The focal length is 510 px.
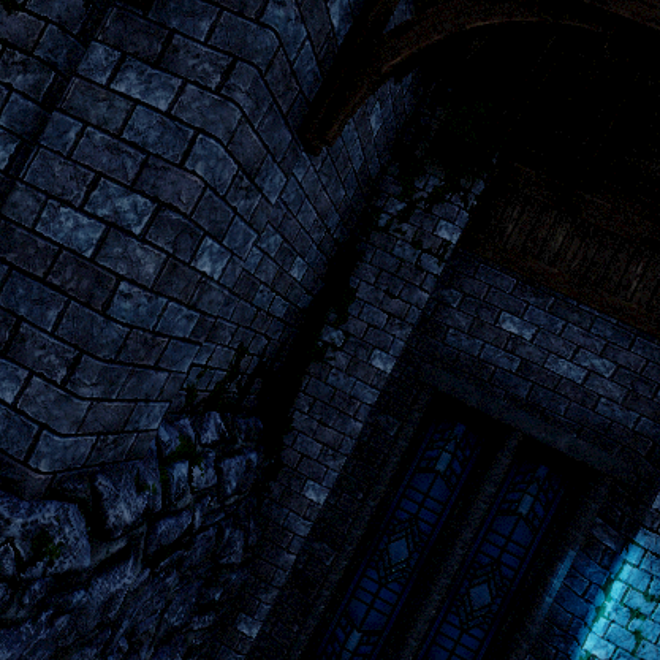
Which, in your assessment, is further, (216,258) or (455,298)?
(455,298)

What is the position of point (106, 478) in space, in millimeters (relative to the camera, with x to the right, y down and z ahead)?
(-1139, 788, 2755)

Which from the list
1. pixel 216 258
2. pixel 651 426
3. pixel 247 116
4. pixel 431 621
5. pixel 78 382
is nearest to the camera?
pixel 78 382

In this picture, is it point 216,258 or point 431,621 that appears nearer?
point 216,258

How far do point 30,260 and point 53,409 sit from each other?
2.27 feet

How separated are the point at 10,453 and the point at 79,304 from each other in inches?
28.6

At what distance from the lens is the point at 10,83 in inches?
107

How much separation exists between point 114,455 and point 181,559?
62.6 inches

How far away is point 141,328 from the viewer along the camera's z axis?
2545 mm

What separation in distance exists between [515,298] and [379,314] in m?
1.46

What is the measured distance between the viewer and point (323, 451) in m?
5.10

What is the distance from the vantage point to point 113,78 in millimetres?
2595

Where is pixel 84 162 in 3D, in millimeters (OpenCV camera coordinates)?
(-1096, -752, 2559)

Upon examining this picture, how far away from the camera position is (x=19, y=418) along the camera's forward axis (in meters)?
2.43

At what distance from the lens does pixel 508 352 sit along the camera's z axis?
16.8 feet

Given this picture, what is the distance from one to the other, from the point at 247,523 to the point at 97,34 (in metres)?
3.97

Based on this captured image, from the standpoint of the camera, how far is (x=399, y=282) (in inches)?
205

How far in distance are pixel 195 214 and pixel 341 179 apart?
2.42 m

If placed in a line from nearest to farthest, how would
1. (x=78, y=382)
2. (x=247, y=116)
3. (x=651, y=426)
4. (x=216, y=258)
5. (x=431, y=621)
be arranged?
(x=78, y=382) < (x=247, y=116) < (x=216, y=258) < (x=651, y=426) < (x=431, y=621)

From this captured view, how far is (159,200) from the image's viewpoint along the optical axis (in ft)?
8.03

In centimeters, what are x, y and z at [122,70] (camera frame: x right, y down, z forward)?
(-93, -118, 259)

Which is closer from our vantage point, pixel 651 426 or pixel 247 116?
pixel 247 116

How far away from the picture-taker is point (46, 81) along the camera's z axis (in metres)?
2.71
